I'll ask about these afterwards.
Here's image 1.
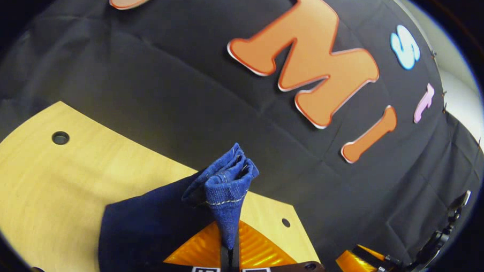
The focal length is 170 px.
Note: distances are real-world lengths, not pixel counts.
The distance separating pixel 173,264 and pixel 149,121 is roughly 19.0 inches.
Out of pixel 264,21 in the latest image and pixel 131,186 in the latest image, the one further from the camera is pixel 131,186 in the latest image.
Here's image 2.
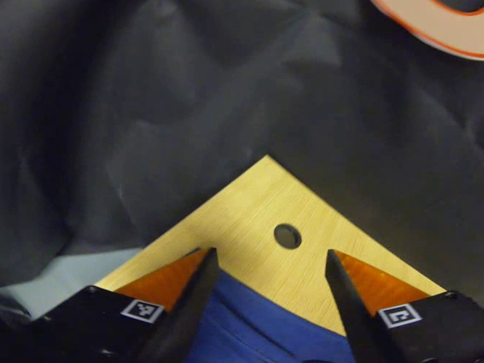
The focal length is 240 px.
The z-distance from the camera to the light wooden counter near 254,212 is 16.7 inches.
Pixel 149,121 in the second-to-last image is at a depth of 17.9 inches.
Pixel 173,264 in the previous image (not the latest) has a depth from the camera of 2.2 inches.
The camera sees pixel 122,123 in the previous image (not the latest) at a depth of 17.7 inches.
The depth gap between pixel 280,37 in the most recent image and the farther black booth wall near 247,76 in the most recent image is 3.3 inches.
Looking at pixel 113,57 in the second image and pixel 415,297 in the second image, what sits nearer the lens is pixel 415,297 in the second image.
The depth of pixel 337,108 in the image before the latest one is 17.5 inches.
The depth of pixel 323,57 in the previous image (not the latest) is 13.9 inches.
